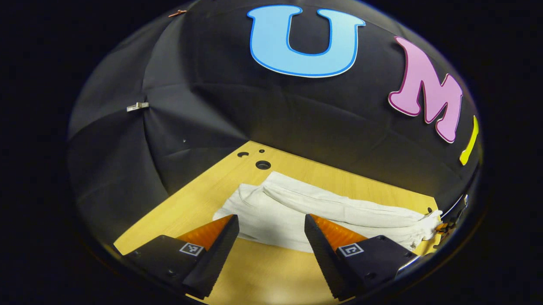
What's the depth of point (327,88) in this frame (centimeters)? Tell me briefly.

Point (327,88) lies at roughly 31.0 cm from the camera.

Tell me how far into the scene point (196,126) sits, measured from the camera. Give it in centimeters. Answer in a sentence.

In this image, the depth of point (196,126) is roughly 55.2 cm.

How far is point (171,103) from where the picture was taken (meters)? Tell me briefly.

Point (171,103) sits 0.451 m from the camera.

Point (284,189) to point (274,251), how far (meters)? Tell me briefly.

The distance of point (284,189) from point (274,251) is about 0.196 m.

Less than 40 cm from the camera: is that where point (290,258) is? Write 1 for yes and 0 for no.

1

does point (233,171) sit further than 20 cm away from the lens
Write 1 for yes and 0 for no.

1

